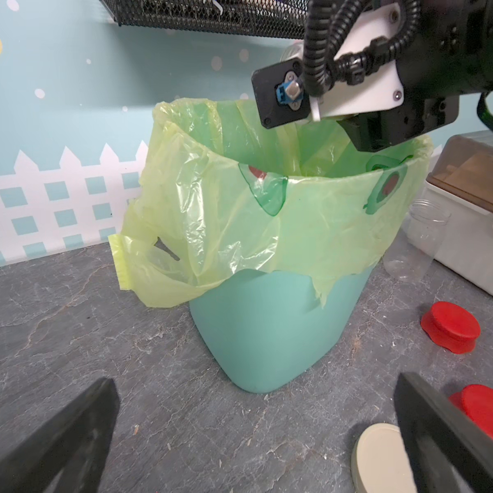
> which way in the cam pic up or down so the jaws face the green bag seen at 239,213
For the fingers to point right at the green bag seen at 239,213, the wrist-cam view says move up.
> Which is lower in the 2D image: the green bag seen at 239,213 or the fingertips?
The fingertips are lower in the 2D image.
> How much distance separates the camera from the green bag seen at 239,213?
From where the picture was taken, the green bag seen at 239,213 is about 0.164 m away.
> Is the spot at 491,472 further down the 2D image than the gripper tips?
Yes.
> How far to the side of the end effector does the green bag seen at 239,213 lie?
Seen from the wrist camera, the green bag seen at 239,213 is offset from the fingertips by 0.008 m left.
